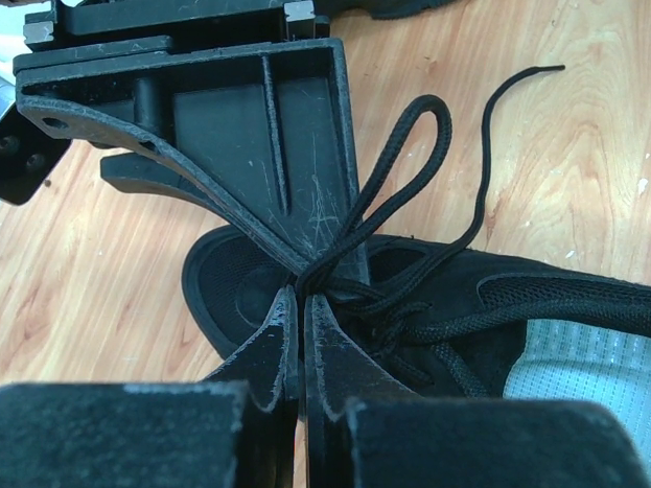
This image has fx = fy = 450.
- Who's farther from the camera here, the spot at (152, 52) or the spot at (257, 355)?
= spot at (152, 52)
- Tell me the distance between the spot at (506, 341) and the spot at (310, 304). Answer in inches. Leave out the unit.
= 2.7
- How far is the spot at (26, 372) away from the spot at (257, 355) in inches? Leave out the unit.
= 14.8
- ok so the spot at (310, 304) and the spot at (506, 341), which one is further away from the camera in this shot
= spot at (506, 341)
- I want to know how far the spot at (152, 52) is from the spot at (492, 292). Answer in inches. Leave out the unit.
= 5.1
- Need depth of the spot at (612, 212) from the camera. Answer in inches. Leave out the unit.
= 8.7
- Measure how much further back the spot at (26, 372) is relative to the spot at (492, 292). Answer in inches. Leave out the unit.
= 8.8
